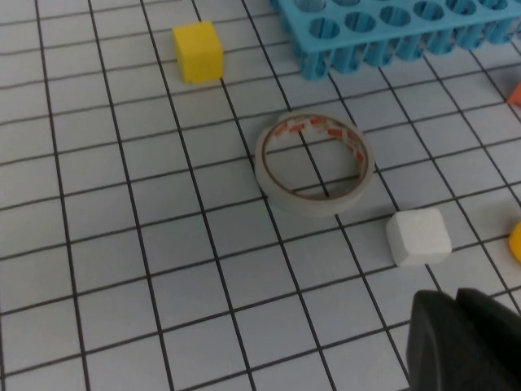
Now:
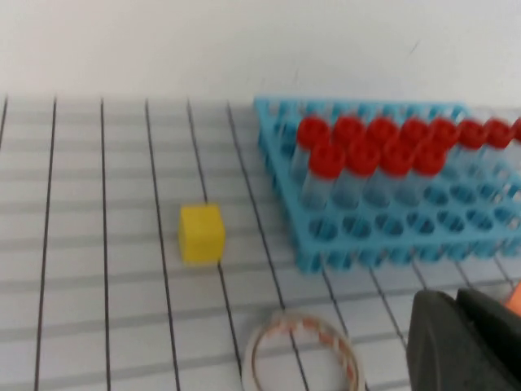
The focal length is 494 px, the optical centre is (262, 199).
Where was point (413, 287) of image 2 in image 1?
[424, 79]
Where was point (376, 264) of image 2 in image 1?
[385, 62]
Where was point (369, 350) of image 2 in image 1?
[379, 140]
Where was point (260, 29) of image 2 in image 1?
out of view
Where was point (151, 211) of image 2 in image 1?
[145, 36]
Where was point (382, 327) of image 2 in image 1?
[392, 119]
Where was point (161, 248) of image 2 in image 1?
[161, 70]
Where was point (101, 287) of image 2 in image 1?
[107, 111]
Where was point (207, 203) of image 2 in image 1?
[202, 23]
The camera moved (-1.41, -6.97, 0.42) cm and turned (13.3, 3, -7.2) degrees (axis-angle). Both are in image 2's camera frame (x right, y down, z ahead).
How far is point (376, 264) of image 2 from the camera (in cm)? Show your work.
Same point in image 1: (385, 62)
Lens distortion: small
Corrected for the turn = (385, 62) rotated by (-13.3, -3, 7.2) degrees = (363, 195)
Disparity in y = 195 − 264 = -69 px
Pixels from centre = 195 − 199 = -4 px
Depth = (focal length × move down − pixels from centre × move ahead) / disparity = (494 × (-6.97) − (-4) × 0.42) / (-69) = (-3443.18 − (-1.68)) / (-69) = -3441.5 / (-69) = 49.9 cm
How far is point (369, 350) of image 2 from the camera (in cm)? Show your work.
Same point in image 1: (379, 140)
Lens distortion: small
Corrected for the turn = (379, 140) rotated by (-13.3, -3, 7.2) degrees = (351, 268)
Disparity in y = 268 − 350 = -82 px
Pixels from centre = 268 − 199 = 69 px
Depth = (focal length × move down − pixels from centre × move ahead) / disparity = (494 × (-6.97) − 69 × 0.42) / (-82) = (-3443.18 − 28.98) / (-82) = -3472.16 / (-82) = 42.3 cm
